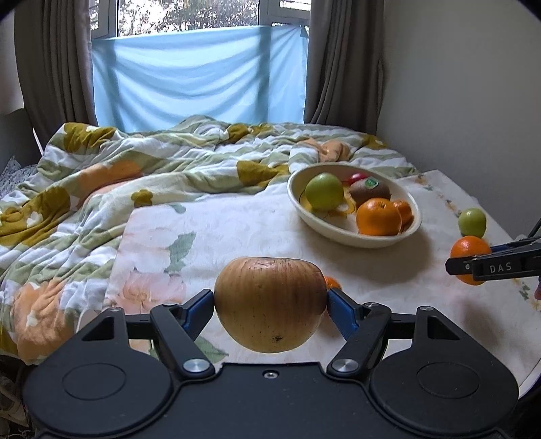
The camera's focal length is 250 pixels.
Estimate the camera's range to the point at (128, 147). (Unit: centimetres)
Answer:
73.3 centimetres
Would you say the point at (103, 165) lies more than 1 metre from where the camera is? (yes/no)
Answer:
no
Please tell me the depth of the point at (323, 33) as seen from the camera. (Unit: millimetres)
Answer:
1015 millimetres
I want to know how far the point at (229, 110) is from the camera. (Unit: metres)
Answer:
1.375 metres
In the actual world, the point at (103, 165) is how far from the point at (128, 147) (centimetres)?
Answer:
10.7 centimetres
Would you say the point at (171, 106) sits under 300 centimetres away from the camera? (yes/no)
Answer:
yes
